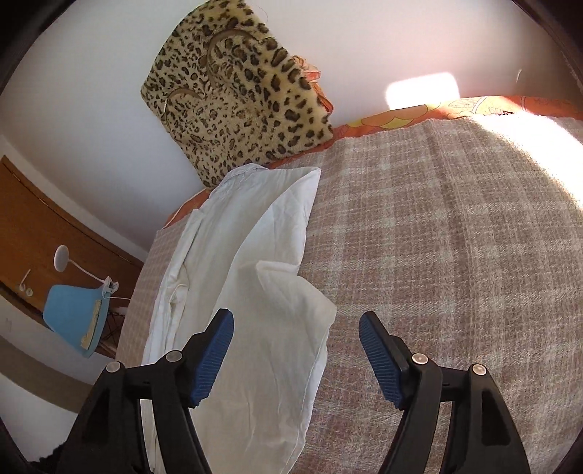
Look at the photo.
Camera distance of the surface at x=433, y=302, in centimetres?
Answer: I'd say 12.9 cm.
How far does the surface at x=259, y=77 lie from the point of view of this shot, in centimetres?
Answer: Looks like 26.5 cm.
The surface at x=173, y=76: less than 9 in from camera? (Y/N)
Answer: N
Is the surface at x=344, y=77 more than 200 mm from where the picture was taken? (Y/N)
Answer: Y
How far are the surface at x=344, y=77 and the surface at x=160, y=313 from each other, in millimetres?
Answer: ~521 mm
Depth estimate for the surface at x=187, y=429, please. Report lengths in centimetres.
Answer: The surface at x=187, y=429 sits about 4.1 cm away.
